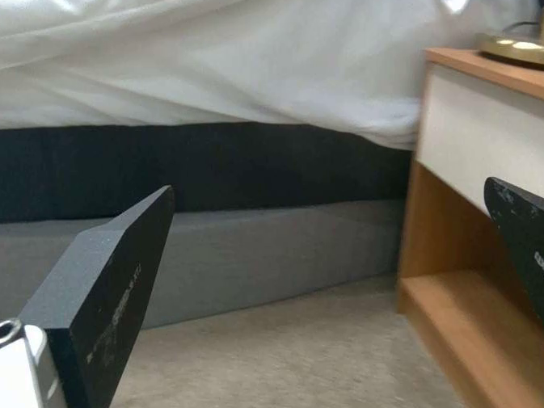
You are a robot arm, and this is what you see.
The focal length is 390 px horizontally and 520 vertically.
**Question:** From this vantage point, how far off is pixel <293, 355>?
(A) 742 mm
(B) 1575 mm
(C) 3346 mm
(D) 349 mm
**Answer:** A

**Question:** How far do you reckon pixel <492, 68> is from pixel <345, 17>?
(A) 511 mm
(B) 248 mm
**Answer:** B

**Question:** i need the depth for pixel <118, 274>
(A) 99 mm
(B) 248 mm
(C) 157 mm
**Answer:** A

